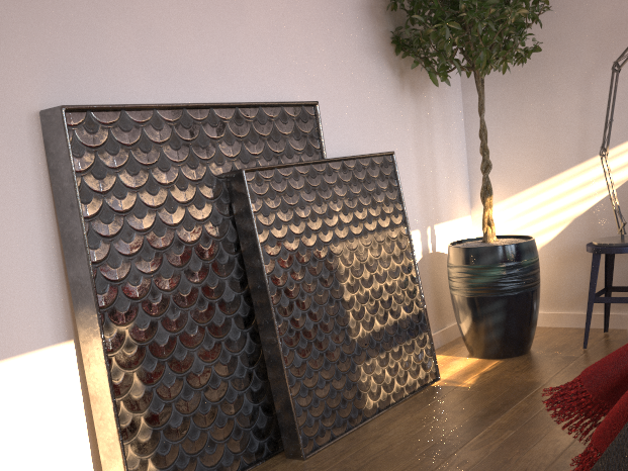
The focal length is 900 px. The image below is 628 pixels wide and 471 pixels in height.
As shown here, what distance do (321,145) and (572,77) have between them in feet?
5.29

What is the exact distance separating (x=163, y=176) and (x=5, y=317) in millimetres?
657

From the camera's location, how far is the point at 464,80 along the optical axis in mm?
4794

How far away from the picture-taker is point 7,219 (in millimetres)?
2514

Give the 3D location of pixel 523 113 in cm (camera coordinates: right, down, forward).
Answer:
(109, -64, 463)

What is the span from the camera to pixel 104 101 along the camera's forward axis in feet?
9.19

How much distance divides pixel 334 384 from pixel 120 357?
0.92m

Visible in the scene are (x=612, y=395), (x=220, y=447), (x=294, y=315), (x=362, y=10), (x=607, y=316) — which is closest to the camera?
(x=612, y=395)

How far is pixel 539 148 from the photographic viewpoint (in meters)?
4.60

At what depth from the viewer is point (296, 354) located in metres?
3.15

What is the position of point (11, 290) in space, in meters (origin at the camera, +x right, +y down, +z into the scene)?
(-0.82, 0.15, 2.52)

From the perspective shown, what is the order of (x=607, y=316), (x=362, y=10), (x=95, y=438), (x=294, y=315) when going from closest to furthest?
(x=95, y=438) < (x=294, y=315) < (x=362, y=10) < (x=607, y=316)

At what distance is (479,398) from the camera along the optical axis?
355 cm

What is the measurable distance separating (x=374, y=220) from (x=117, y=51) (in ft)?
4.27

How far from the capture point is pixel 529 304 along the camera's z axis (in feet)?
13.4

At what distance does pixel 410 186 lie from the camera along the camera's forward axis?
14.2ft

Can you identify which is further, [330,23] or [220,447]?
[330,23]

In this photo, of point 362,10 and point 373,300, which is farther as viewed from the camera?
point 362,10

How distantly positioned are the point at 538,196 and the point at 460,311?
88cm

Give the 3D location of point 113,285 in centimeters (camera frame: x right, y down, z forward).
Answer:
(-58, 15, 266)

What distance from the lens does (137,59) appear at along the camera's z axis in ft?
9.56

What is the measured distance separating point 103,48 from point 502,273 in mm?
2061

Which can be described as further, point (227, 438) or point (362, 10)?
point (362, 10)
